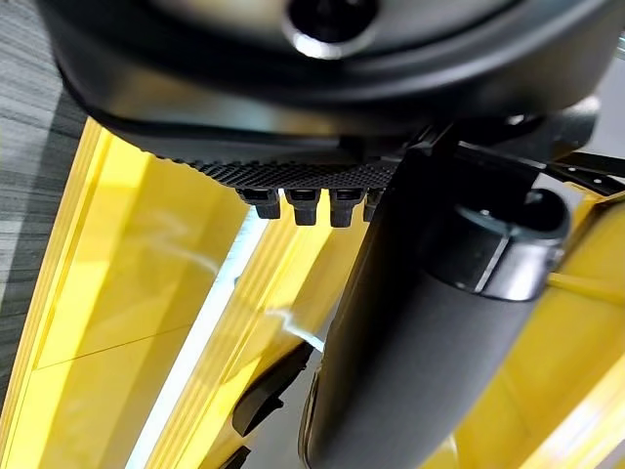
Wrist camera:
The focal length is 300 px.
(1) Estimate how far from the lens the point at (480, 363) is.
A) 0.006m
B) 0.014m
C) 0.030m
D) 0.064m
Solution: D
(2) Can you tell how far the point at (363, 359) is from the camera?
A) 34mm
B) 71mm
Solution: B
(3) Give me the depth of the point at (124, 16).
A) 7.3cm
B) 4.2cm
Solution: B
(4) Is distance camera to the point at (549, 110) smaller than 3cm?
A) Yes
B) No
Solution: B
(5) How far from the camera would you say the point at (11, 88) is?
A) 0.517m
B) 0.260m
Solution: A
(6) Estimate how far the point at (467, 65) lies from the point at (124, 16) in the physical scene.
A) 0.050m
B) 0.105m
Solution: A
